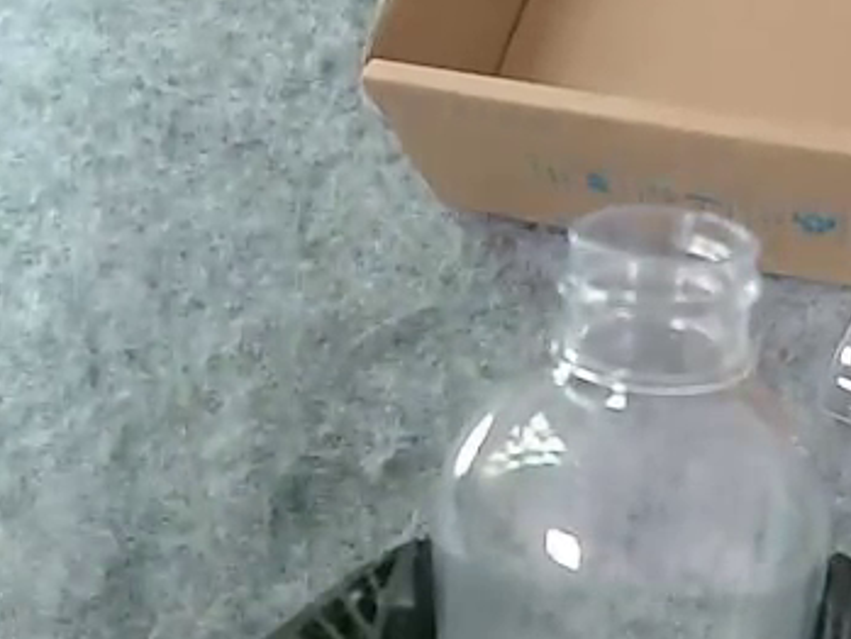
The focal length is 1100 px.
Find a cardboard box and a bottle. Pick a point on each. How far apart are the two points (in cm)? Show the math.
Cardboard box: pixel (815, 52), depth ≈ 26.2 cm
Bottle: pixel (632, 510), depth ≈ 11.9 cm
Difference in the image plane ≈ 10.8 cm
Depth difference = 26.2 - 11.9 = 14.3 cm
Total distance = sqrt(difference in the image plane^2 + depth difference^2) = sqrt(10.8^2 + 14.3^2) = 17.9 cm
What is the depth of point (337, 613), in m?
0.117
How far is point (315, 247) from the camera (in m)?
0.274
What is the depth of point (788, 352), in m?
0.238
